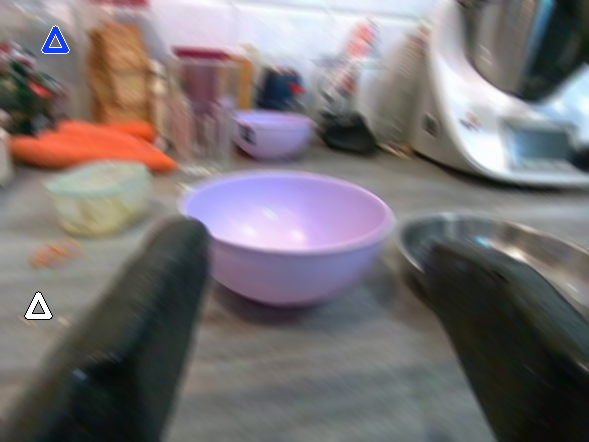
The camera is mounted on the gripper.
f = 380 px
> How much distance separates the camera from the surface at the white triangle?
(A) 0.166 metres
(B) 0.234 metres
(B)
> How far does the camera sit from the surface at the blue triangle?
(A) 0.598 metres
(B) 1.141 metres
(A)
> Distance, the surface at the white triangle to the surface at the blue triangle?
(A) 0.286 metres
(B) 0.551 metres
(B)
